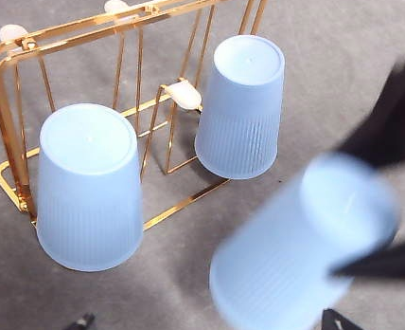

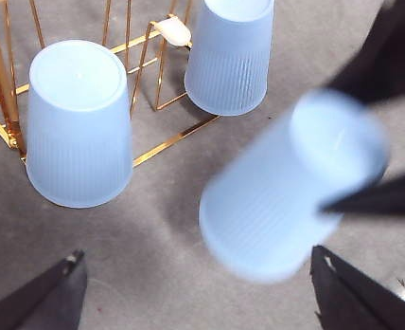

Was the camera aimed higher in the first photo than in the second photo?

yes

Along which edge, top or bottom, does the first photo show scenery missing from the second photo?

top

